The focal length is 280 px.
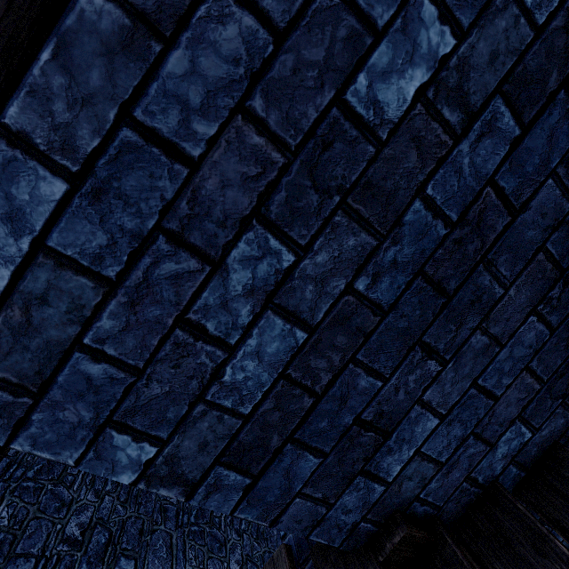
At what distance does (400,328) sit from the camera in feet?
3.33

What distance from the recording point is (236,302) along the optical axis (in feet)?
2.77

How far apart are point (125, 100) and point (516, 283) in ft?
4.57

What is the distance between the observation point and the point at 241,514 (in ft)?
3.49

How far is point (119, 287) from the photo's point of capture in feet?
2.48

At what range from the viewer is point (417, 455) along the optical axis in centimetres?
121

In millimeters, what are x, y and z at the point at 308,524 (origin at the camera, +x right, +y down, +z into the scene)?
(100, 979, 1162)

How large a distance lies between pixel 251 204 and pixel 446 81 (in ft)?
2.20

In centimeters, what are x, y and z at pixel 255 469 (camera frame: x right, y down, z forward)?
(-10, 67, 102)

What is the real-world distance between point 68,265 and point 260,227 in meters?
0.50

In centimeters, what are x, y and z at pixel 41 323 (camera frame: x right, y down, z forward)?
(-63, 10, 73)

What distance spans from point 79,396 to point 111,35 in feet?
2.96

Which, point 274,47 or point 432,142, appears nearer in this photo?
point 274,47

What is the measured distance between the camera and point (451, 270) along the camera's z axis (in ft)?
3.29

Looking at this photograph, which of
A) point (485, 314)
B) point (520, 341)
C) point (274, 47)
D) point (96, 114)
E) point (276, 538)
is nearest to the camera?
point (96, 114)

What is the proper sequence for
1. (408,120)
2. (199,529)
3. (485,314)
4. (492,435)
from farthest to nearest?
(199,529), (492,435), (485,314), (408,120)

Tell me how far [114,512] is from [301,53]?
8.06 meters

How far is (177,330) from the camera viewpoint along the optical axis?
824 millimetres

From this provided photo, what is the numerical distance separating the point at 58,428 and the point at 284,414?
0.67 metres

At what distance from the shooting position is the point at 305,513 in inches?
44.9

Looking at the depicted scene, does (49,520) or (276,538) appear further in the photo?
(276,538)

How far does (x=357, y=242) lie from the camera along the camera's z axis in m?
0.89

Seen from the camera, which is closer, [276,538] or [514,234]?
[514,234]
